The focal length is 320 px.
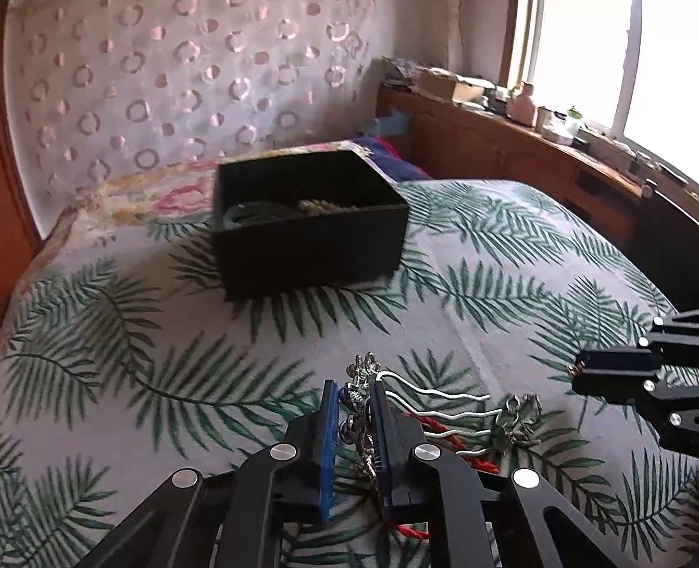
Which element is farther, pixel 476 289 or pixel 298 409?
pixel 476 289

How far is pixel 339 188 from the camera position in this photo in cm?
29.6

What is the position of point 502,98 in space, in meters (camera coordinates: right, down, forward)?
(0.877, -1.109, 1.490)

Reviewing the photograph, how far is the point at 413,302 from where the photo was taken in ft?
0.711

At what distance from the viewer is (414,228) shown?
291mm

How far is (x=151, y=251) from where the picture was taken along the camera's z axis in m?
0.252

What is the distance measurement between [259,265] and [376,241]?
0.078 meters

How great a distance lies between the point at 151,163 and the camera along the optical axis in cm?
161.7

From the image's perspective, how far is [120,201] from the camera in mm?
935

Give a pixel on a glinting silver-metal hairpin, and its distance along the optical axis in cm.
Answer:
(445, 414), 15.2 cm

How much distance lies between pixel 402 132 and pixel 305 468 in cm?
201.3

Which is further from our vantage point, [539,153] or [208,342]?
[539,153]

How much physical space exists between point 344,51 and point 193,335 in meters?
2.185

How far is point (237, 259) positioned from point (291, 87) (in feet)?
6.627

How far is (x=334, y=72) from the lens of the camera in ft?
5.840

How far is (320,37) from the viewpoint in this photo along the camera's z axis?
1.582 m

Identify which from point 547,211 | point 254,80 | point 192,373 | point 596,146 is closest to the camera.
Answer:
point 192,373

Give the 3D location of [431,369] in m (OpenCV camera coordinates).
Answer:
(0.047, 0.049, 0.174)
